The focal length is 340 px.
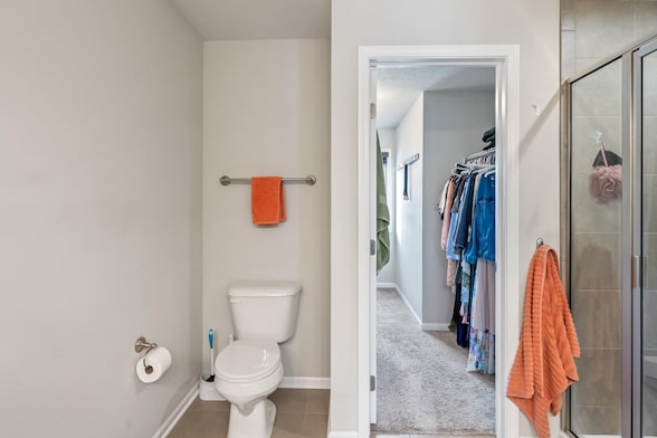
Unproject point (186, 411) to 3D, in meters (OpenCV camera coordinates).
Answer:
(-0.85, 1.15, 2.05)

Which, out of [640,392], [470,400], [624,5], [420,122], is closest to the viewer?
[640,392]

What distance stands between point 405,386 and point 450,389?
30 centimetres

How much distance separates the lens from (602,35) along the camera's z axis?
169 cm

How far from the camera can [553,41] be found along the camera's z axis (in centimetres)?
171

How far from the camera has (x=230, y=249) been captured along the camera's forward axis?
2.32 m

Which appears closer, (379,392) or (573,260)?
(573,260)

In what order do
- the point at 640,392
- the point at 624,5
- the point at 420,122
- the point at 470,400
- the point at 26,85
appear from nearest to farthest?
the point at 26,85, the point at 640,392, the point at 624,5, the point at 470,400, the point at 420,122

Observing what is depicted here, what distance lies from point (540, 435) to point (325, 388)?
49.0 inches

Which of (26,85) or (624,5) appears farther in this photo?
(624,5)

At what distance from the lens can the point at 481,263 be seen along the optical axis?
249cm

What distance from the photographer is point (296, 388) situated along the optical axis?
2.32 metres

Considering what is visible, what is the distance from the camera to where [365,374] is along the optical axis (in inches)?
68.7

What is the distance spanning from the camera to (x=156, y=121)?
177cm

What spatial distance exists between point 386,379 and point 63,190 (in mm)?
2237

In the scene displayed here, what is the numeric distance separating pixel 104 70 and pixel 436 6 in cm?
156

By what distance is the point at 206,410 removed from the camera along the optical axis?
81.4 inches

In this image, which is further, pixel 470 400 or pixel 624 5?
pixel 470 400

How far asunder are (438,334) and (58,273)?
10.1 ft

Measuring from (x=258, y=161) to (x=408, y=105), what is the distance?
2263 millimetres

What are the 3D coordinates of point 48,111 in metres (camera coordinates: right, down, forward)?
(-0.92, -0.35, 1.13)

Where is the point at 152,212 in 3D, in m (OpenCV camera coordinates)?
(-0.88, -0.03, 1.72)

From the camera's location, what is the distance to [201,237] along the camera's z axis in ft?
7.56
